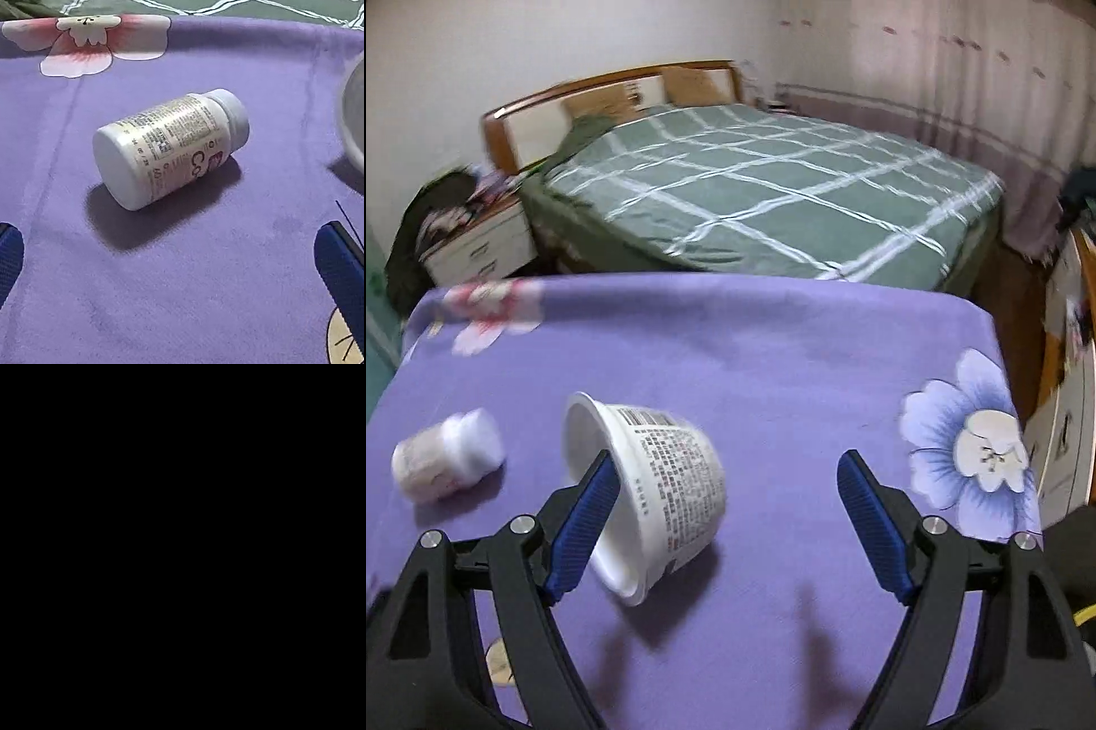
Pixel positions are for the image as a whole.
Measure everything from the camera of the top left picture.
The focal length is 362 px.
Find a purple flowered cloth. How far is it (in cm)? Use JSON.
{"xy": [108, 329], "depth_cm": 14.1}
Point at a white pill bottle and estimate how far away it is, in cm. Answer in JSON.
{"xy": [167, 147], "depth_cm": 17.7}
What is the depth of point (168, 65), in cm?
32.4
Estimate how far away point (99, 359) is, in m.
0.130
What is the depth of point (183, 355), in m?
0.133
